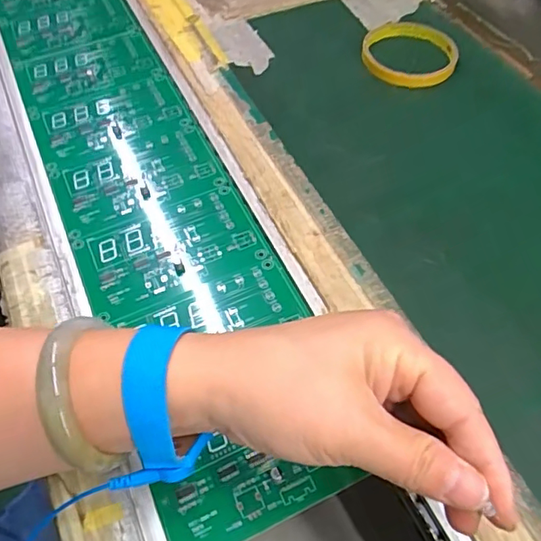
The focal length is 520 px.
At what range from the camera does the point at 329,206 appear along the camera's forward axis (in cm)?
36.9

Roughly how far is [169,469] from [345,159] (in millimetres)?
266

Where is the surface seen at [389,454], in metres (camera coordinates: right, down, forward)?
(0.043, 0.067, 0.187)

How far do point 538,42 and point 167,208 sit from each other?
1.103 feet

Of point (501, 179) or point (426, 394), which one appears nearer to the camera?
point (426, 394)

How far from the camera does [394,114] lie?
16.98 inches

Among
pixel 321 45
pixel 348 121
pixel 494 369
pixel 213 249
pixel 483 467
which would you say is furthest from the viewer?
pixel 321 45

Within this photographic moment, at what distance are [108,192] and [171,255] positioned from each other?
0.082m

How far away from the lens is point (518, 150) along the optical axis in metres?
0.402

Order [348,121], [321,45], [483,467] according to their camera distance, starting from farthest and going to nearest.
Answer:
1. [321,45]
2. [348,121]
3. [483,467]

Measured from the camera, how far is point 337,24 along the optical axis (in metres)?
0.506

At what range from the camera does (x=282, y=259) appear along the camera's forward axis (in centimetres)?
35.3

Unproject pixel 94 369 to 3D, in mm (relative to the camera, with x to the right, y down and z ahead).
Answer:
(-71, 40, 213)

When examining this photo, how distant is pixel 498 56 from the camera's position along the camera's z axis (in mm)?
477

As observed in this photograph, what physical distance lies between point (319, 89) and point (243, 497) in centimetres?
33.0

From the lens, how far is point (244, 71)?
18.20 inches

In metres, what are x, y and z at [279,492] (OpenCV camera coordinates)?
(0.004, 0.116, 0.270)

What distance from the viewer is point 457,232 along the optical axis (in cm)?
36.2

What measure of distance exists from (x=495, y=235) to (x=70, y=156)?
1.082 ft

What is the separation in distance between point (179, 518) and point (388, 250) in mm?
206

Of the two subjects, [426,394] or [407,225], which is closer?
[426,394]

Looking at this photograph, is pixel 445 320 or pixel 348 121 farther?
pixel 348 121

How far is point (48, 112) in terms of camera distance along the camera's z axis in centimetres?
45.3
